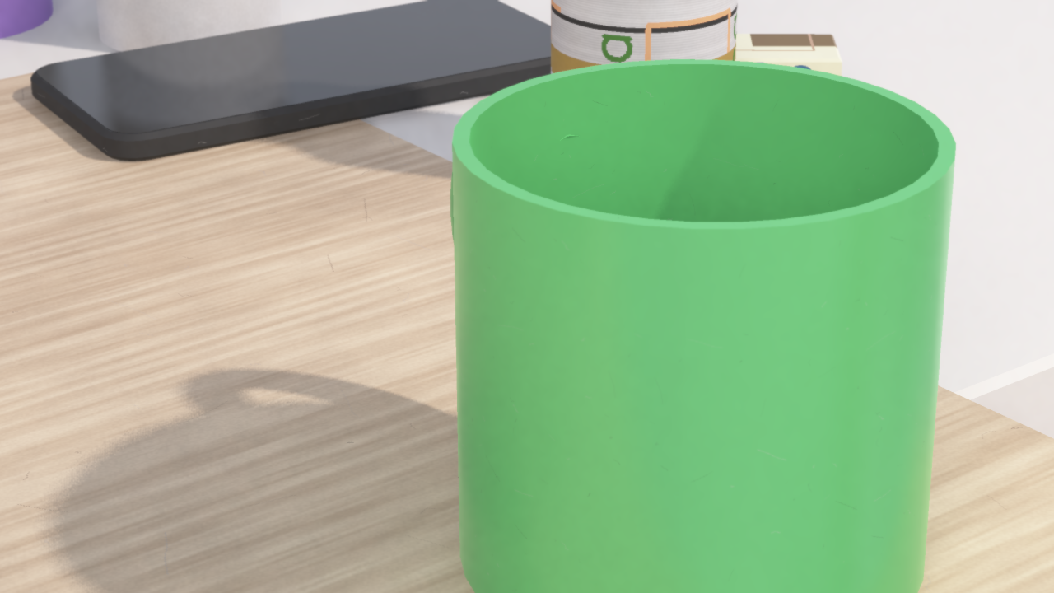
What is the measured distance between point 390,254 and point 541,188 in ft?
0.45

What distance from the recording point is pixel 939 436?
479 mm

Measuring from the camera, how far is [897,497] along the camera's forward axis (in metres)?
0.40

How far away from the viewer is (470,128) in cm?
40.7

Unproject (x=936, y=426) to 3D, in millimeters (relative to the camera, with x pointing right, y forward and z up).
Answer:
(87, 483, -28)

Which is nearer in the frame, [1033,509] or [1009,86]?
[1033,509]

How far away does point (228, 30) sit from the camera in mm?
722

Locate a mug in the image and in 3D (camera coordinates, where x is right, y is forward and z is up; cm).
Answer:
(697, 334), at (2.8, 37.0, -0.6)

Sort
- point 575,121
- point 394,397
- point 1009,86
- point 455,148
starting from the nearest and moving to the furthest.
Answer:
1. point 455,148
2. point 575,121
3. point 394,397
4. point 1009,86

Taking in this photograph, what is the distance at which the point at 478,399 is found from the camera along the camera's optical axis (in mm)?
402

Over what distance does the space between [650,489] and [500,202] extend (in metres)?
0.06

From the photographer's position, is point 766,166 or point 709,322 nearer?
point 709,322

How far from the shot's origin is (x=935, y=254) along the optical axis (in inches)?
15.30

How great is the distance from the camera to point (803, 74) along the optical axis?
0.43m

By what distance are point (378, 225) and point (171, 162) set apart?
0.08 m

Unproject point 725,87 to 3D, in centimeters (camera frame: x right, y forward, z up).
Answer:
(3.9, 44.2, 4.1)

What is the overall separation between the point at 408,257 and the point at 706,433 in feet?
0.67

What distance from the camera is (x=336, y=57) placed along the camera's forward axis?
694 millimetres
